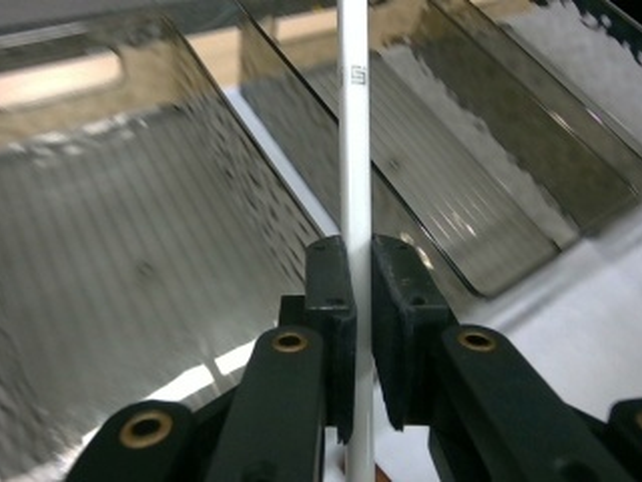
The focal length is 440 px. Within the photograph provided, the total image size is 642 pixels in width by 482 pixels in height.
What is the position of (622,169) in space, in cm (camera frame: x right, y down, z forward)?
(21.1, -5.0, 30.2)

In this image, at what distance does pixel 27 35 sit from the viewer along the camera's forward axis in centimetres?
24.8

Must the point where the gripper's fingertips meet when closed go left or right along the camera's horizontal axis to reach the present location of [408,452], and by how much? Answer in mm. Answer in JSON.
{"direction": "right", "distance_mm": 39}

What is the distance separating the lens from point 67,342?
0.236 m

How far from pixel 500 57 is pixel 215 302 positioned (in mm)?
291

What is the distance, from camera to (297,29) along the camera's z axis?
35.7 centimetres

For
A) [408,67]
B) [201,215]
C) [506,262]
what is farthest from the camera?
[408,67]

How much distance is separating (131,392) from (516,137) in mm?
314

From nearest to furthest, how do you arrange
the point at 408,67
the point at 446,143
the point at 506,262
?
the point at 506,262
the point at 446,143
the point at 408,67

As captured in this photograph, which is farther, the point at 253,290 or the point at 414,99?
the point at 414,99

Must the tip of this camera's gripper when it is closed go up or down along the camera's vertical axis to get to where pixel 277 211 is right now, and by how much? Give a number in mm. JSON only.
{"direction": "up", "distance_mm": 24}

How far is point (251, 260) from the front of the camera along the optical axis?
0.282m

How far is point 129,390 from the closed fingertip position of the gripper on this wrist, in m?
0.175

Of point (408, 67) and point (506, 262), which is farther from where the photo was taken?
point (408, 67)

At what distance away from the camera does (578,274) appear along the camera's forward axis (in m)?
0.329

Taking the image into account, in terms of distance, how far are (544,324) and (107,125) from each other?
1.124 ft

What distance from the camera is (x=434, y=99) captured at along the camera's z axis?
388 millimetres

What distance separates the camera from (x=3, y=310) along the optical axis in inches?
9.32

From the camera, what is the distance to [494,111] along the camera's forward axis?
34.0 cm

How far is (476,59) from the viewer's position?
0.336 m

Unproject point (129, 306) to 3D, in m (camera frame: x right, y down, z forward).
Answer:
(-0.112, 0.038, 0.253)

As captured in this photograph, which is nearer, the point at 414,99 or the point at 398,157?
the point at 398,157

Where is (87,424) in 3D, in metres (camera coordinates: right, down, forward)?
(-0.118, 0.093, 0.218)

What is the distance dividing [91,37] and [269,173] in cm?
14.8

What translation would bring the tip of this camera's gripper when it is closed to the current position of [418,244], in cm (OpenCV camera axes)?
(4.3, -0.6, 12.1)

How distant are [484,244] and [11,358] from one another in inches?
11.93

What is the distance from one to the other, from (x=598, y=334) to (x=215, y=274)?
267 mm
